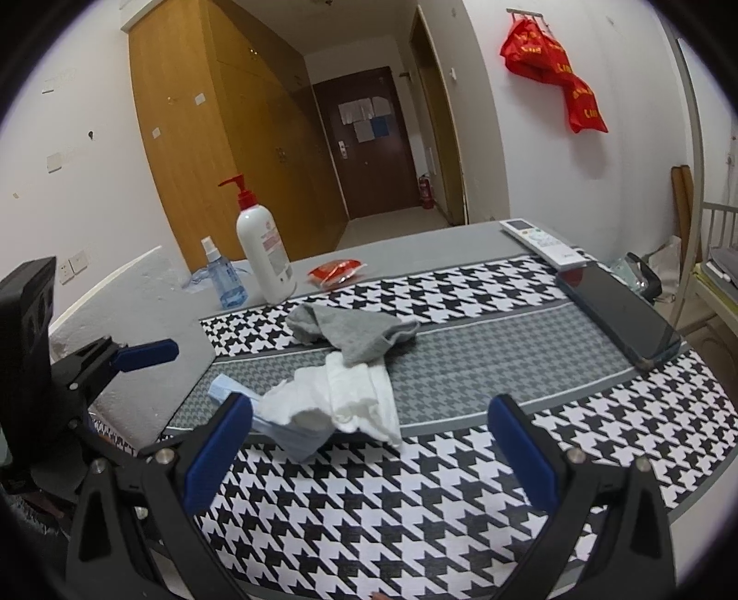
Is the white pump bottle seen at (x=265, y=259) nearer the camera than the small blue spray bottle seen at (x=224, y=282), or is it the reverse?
white pump bottle
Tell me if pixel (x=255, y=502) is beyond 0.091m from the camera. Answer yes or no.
Yes
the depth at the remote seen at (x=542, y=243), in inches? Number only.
13.1
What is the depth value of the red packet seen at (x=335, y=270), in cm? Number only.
39.3
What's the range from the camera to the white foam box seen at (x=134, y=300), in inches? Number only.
8.5
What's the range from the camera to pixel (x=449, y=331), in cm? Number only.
26.6
